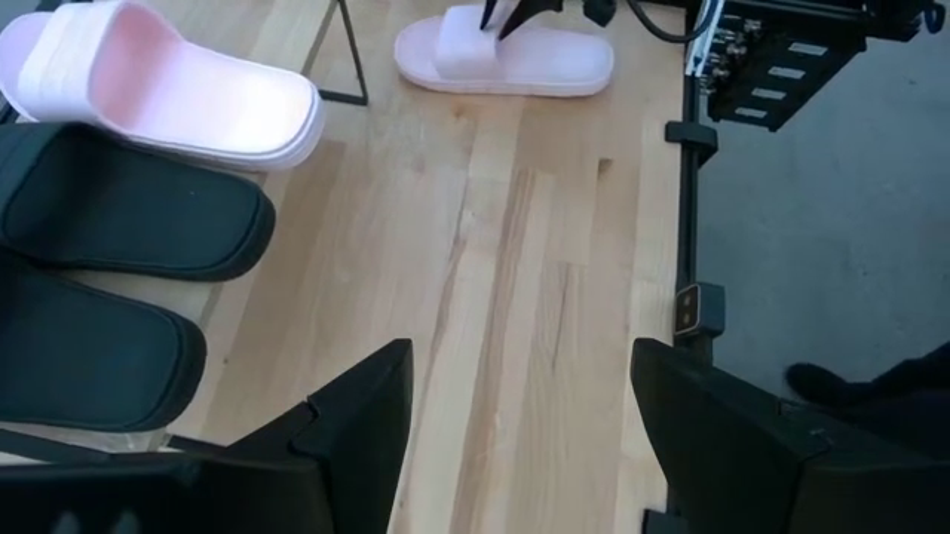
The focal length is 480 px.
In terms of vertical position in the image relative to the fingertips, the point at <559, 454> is further down.
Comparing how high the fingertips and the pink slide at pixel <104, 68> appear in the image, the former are lower.
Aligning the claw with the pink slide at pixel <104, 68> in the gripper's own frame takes 10.4 inches left and 2.9 inches up.
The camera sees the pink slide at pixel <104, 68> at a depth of 12.7 inches.
